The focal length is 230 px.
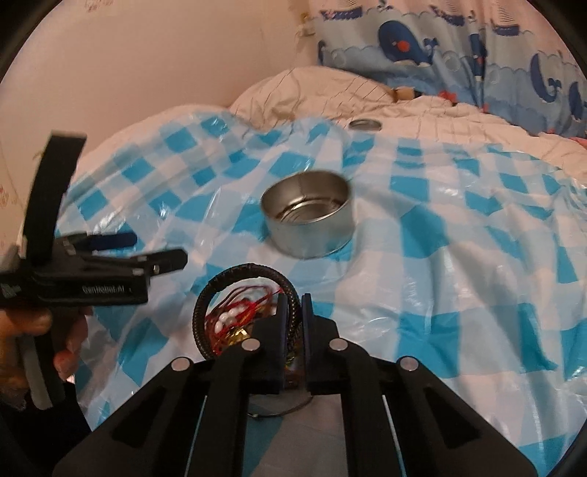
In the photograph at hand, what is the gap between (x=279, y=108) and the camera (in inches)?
26.72

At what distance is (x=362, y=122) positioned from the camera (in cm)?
60.3

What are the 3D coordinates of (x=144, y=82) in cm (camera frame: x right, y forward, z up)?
(-54.7, 52.0, 60.0)

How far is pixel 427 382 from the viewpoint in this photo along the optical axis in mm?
54

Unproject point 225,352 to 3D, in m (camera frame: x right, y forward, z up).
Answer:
(-0.025, 0.073, -0.039)

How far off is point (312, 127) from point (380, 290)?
0.355 m

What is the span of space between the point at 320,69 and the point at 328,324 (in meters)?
1.132

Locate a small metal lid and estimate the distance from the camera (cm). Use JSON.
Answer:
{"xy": [365, 124], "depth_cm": 59.1}

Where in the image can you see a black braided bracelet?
[218, 287]

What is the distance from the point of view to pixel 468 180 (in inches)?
10.18

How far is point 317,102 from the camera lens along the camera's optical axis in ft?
2.409

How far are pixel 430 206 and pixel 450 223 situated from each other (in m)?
0.078

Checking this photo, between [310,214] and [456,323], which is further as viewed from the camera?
[310,214]

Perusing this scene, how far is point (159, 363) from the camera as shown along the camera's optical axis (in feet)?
0.427

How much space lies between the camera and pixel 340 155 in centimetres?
33.2

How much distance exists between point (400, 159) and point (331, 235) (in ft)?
0.901

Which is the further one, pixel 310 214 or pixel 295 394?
pixel 310 214

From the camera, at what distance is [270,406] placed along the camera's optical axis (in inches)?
4.69

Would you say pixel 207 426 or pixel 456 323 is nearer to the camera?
pixel 207 426
